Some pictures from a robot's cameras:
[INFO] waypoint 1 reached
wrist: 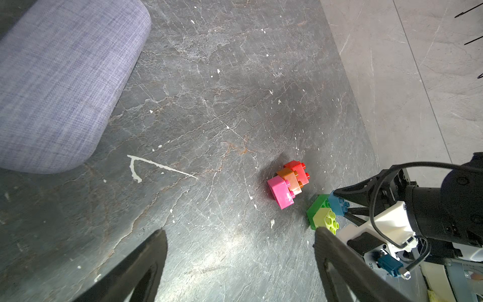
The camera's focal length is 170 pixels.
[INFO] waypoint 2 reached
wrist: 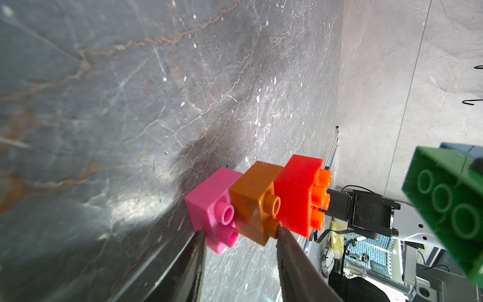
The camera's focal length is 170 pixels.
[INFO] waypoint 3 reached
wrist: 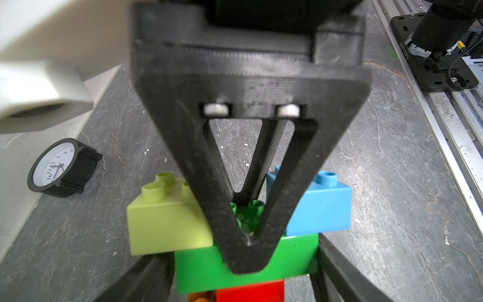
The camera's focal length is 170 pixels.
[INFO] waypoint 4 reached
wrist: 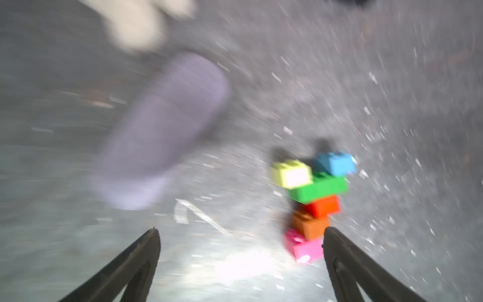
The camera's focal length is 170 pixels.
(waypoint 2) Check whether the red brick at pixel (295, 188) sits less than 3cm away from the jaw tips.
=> Nope
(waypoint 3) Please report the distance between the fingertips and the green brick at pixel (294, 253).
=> Roughly 3cm.
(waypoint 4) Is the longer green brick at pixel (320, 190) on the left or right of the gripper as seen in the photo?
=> The answer is right.
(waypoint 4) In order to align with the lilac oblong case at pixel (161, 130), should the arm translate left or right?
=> Left!
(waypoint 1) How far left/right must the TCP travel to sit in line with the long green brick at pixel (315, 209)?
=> 13cm to the right.
